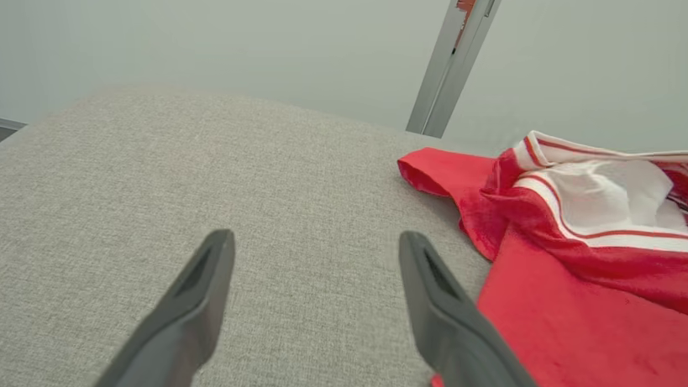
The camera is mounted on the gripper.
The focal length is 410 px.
larger camera distance pixel x=480, y=243 or pixel x=124, y=257:
pixel x=480, y=243
larger camera distance pixel x=14, y=82 or the garment @ x=614, y=303:
pixel x=14, y=82
larger camera distance pixel x=139, y=206 or pixel x=412, y=136:
pixel x=412, y=136
larger camera distance pixel x=569, y=295 or pixel x=323, y=326:
pixel x=569, y=295
d(pixel x=14, y=82, the garment @ x=614, y=303):
102.3 cm
range pixel x=139, y=206 to pixel x=124, y=257:
4.9 cm
